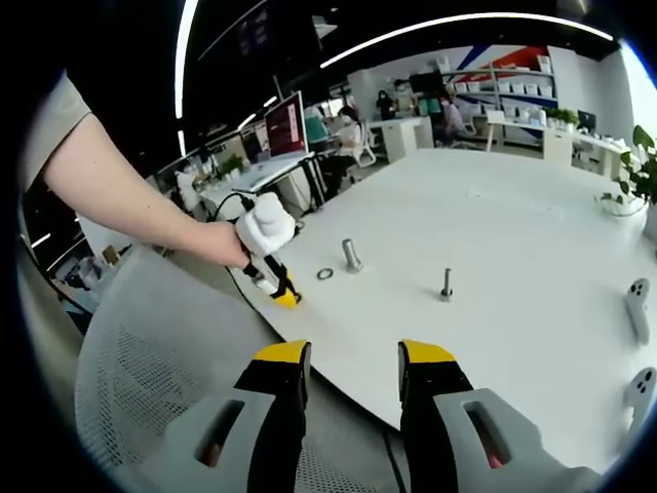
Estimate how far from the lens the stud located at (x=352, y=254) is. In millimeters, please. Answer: 404
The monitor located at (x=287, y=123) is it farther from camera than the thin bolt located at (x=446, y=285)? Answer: Yes
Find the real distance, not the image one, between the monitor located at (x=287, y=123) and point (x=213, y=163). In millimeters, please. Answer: 3965
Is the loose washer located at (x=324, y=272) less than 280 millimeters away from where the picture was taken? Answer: No
